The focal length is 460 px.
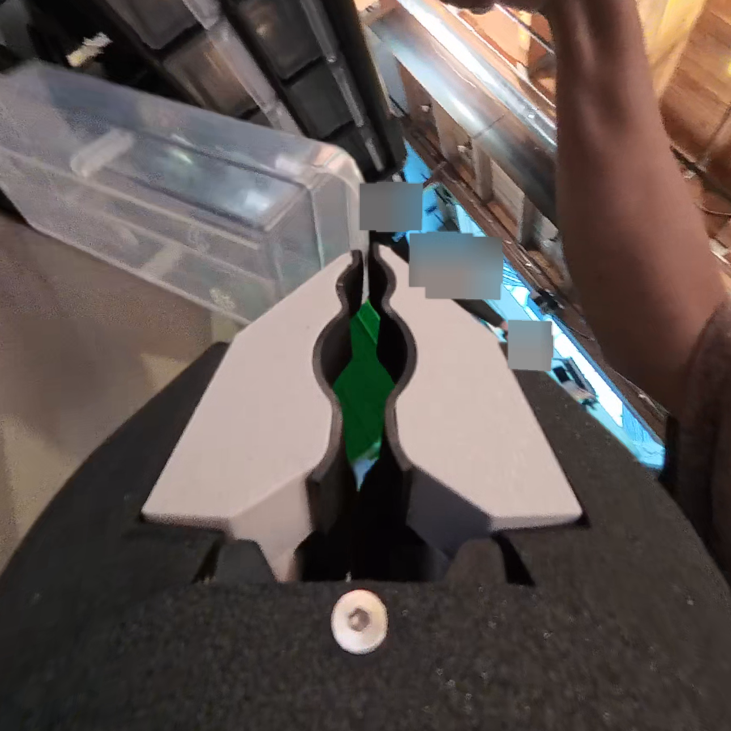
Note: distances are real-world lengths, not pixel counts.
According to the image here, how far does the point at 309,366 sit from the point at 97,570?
4.5 cm

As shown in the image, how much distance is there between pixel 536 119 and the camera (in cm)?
393.5

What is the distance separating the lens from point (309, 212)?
130mm

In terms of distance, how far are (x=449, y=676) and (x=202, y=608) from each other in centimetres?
2.7

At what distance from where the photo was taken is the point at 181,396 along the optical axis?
85 millimetres

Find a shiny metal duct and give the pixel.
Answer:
[470,78]

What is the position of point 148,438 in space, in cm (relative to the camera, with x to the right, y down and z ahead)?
(-3.6, 1.1, 7.8)

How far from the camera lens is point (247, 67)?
0.223m

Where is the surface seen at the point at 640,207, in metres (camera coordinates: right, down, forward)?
(0.196, -0.115, 0.313)

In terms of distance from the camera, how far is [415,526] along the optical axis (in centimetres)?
7.8

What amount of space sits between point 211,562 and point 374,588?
0.87 inches

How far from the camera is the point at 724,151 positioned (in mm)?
3341

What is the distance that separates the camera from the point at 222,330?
0.400 m

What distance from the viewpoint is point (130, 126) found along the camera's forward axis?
6.03 inches
